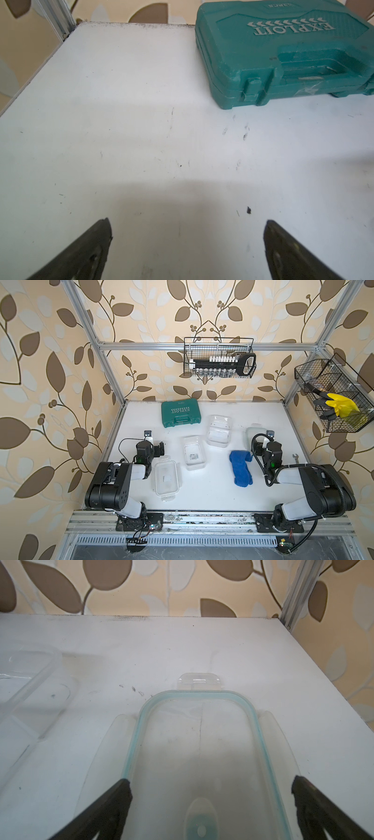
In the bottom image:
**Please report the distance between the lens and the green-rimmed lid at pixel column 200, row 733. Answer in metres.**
0.210 m

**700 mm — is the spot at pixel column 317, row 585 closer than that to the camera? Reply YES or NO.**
YES

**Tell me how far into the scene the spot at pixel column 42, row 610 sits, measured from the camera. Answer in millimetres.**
401 mm

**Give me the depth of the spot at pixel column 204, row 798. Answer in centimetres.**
16.6 cm

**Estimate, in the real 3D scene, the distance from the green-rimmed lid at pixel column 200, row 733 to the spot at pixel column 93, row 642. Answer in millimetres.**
276 mm

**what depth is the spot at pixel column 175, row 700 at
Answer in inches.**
9.7 in

